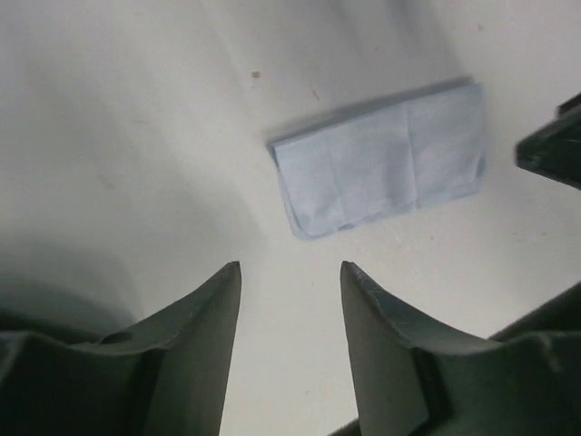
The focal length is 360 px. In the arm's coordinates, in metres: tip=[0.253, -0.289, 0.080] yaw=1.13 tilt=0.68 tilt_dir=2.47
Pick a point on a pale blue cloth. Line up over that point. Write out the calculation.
Pale blue cloth: at (408, 156)
Spot straight below the gripper: (268, 223)
Offset right in the image ≈ 0.091 m
Offset up in the image ≈ 0.040 m
Image right, in the arm's axes = (cos(yaw), sin(yaw)) = (cos(1.13), sin(1.13)) = (0.427, 0.904)
Image up, in the arm's axes = (-sin(yaw), cos(yaw)) = (-0.904, 0.427)
Move = offset right × image right + offset up × image up = 0.091 × (0.427, 0.904) + 0.040 × (-0.904, 0.427) = (0.003, 0.099) m
Target = tip + move = (0.253, -0.289) + (0.003, 0.099) = (0.256, -0.190) m
Length of the move = √(0.003² + 0.099²) = 0.099 m
Lined up before moving (within 0.02 m)? 0.099 ≥ 0.02, so no
